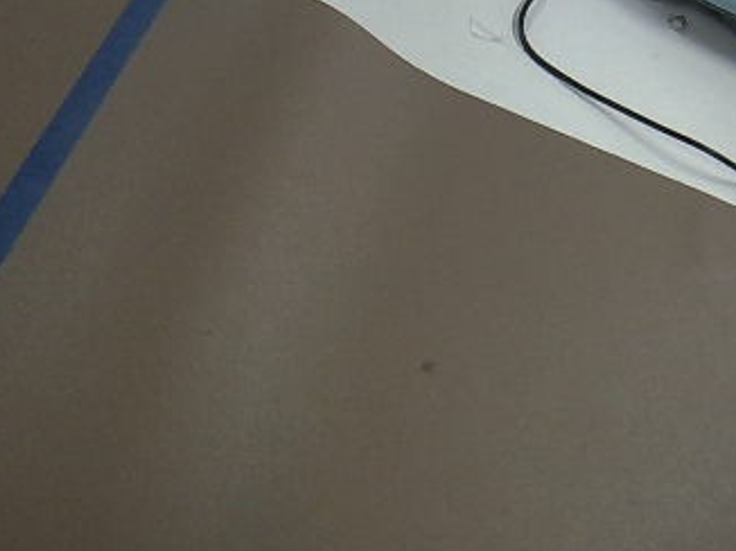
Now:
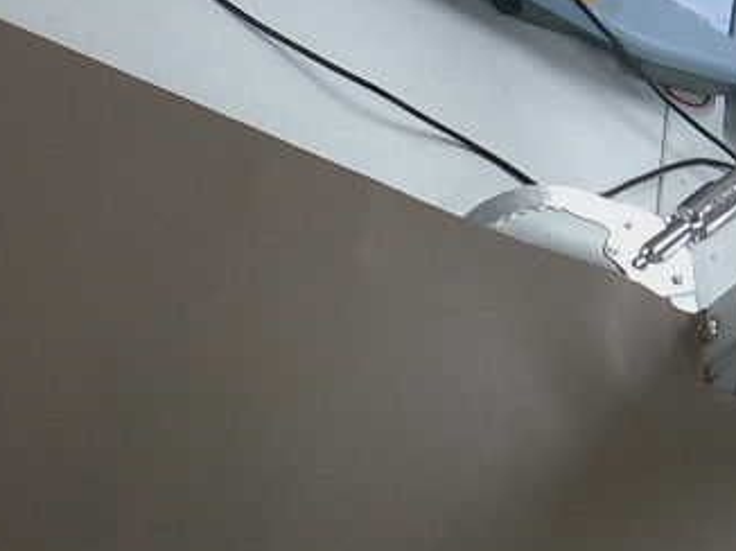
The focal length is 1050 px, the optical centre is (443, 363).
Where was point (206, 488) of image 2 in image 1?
[727, 514]
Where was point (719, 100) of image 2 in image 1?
out of view
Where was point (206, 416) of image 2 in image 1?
[712, 449]
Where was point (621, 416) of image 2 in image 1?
out of view
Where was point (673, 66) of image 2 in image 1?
out of view
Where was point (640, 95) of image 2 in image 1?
out of view
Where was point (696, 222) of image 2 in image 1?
out of view
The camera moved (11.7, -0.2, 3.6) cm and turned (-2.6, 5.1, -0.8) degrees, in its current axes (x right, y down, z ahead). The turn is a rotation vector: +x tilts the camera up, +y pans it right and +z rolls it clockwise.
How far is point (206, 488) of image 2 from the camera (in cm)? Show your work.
Match in image 1: (727, 514)
Lens distortion: small
Without the rotation = (727, 514) rotated by (2.6, -5.1, 0.8) degrees = (626, 466)
Disparity in x = 626 − 206 = 420 px
Pixels from centre = 626 − 443 = 183 px
Depth = (focal length × move right − pixels from centre × move ahead) ÷ disparity = (1050 × 11.7 − 183 × 3.6) ÷ 420 = (12285 − 658.8) ÷ 420 = 11626.2 ÷ 420 = 27.7 cm
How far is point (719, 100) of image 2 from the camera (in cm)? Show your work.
Match in image 1: out of view, so can't triangulate
Depth ≈ 63.6 cm
